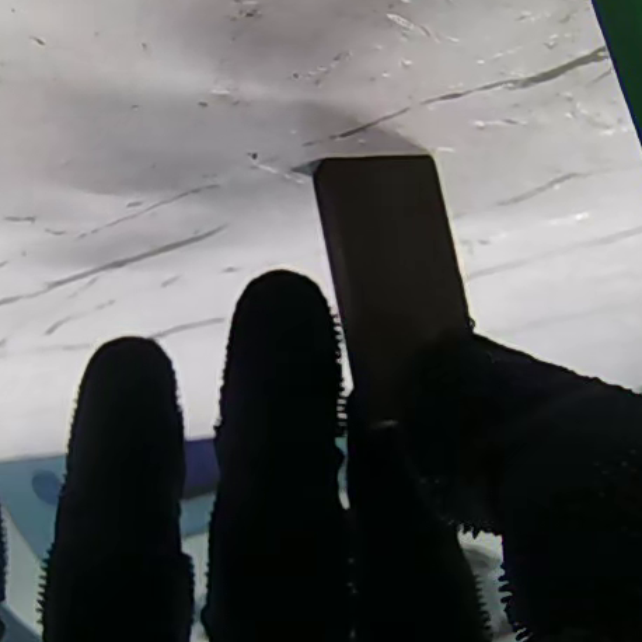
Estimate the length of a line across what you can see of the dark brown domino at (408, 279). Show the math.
Real size ≈ 1.9 cm
Opposite edges: (335, 294), (459, 269)
Size in pixels = sqrt((459 - 335)^2 + (294 - 269)^2) = 126 px
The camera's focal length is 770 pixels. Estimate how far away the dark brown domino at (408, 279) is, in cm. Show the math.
Depth = focal length * real size / size in pixels = 770 * 1.9 / 126 = 11.6 cm
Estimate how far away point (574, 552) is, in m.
0.068
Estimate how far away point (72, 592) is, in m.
0.110
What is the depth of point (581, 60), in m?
0.108
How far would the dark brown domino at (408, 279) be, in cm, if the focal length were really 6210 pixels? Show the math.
Depth = focal length * real size / size in pixels = 6210 * 1.9 / 126 = 93.6 cm
